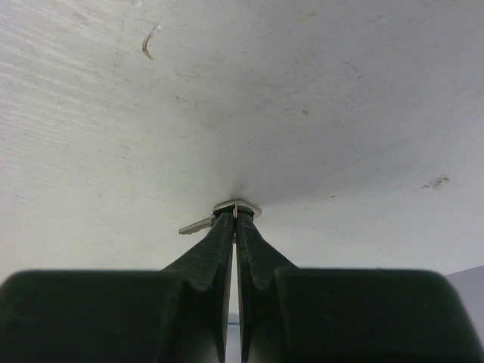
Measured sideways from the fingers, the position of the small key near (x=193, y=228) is 2.5 centimeters to the left.
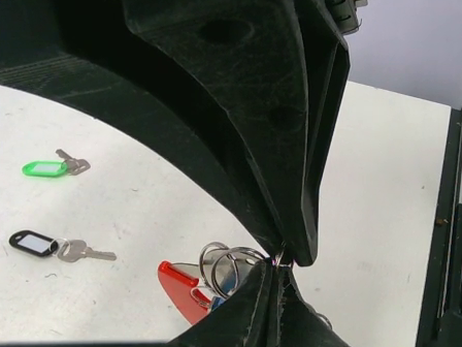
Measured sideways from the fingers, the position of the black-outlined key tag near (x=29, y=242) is 23.8 centimeters to the left.
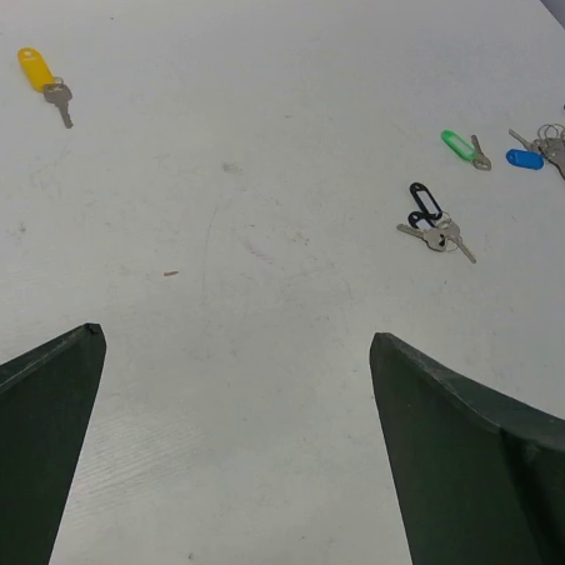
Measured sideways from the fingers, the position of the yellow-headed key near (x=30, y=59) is 21.0 centimeters to the left.
